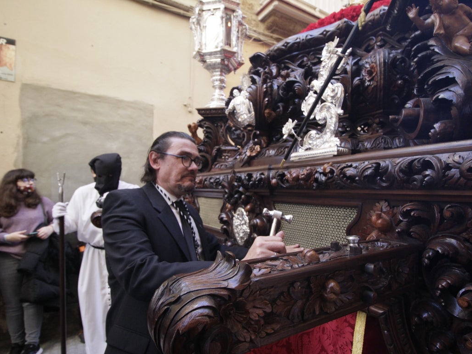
Tell me the width of the face mask at pixel 106,172 in the real world. Round it.

0.3 metres.

Need to know how long the silver filigree ornament at pixel 322,110 is before moving on. Round it.

0.5 metres.

I'd like the distance from the camera to the man's eyeglasses. Round it.

1.4 metres.

Could you work out the distance between the face mask at pixel 106,172 and the silver filigree ornament at pixel 322,110? Round it.

1.5 metres.

